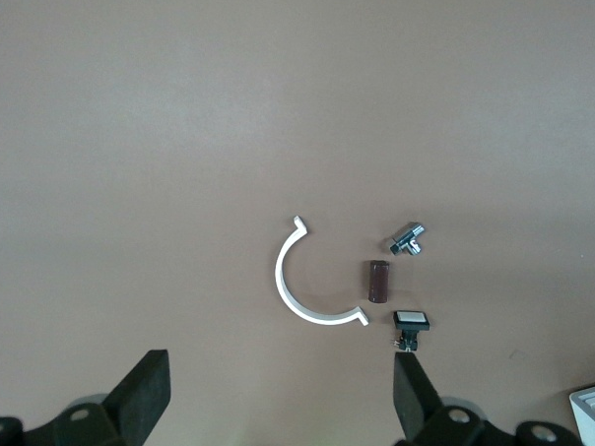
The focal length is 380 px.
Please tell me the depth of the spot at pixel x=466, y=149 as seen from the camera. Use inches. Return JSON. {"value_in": 21.8}
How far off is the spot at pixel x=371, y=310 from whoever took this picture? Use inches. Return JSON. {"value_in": 23.9}
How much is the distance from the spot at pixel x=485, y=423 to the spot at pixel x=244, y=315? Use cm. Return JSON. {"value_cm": 54.4}
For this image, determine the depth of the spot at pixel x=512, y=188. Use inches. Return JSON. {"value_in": 21.9}
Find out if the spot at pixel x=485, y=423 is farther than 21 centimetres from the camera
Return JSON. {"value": false}
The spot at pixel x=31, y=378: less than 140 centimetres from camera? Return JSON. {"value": true}
